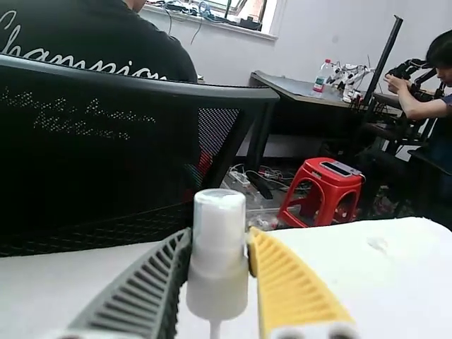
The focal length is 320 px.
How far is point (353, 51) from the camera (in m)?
2.30
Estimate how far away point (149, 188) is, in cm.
52.1
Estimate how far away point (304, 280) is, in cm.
9.5
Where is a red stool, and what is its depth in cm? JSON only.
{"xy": [325, 186], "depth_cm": 155.0}
